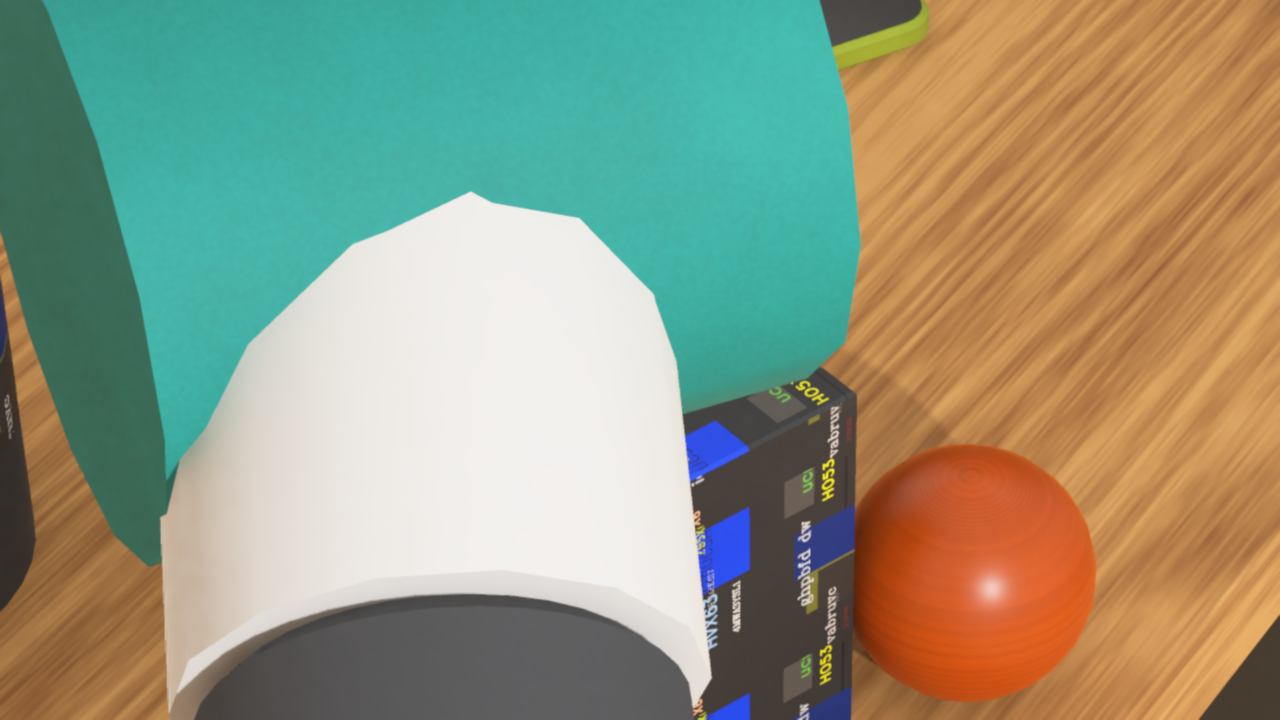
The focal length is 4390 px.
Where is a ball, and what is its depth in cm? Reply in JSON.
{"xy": [970, 572], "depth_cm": 94.0}
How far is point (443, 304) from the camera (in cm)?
46.5
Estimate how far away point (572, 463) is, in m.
0.46
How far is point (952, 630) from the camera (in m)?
0.94
